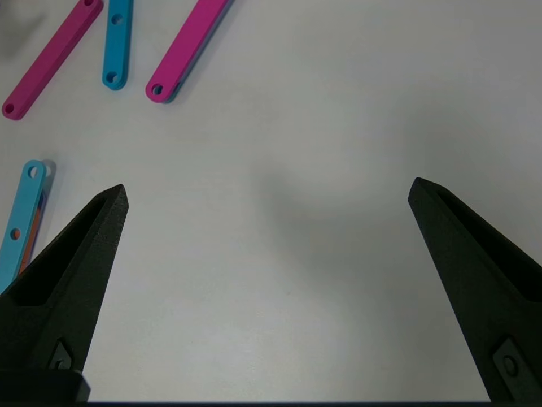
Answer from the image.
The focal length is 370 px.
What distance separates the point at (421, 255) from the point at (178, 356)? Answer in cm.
My estimate is 17.2 cm.
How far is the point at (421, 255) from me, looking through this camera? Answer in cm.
Depth: 23.5 cm.
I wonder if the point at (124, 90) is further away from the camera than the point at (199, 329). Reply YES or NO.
YES
